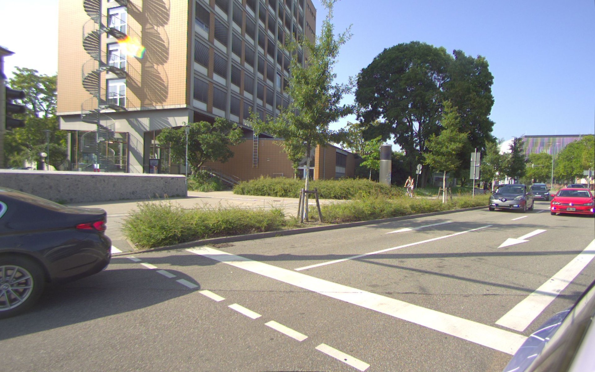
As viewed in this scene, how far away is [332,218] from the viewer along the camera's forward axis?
36.0ft

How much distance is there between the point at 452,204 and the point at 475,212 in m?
1.25

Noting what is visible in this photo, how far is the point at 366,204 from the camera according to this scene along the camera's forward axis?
12.5 m

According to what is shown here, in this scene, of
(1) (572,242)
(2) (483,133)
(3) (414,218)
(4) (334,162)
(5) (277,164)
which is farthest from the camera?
(2) (483,133)

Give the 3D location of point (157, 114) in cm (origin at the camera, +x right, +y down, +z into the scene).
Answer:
(-1353, -646, 3060)

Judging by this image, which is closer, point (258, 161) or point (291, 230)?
point (291, 230)

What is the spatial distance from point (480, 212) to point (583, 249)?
31.6ft

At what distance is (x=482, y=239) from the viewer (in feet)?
27.4

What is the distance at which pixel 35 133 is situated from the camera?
56.0 metres

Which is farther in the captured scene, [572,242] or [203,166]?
[203,166]

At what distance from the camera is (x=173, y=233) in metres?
7.08

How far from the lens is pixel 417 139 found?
36826 mm

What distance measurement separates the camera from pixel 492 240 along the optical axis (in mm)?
8289

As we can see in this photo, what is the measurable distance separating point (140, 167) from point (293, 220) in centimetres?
2690

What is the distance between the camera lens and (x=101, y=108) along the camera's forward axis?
1180 inches

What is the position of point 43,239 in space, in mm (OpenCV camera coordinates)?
(-2873, 625, 3530)

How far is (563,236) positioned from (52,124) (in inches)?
2534

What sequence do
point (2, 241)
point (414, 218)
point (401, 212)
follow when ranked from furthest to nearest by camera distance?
point (401, 212) → point (414, 218) → point (2, 241)

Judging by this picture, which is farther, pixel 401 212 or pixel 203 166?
pixel 203 166

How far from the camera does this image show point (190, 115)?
29734mm

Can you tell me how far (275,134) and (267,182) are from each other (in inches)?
510

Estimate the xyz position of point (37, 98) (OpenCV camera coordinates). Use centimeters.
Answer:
(-4250, -1342, 5097)

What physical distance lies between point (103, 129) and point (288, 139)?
1083 inches
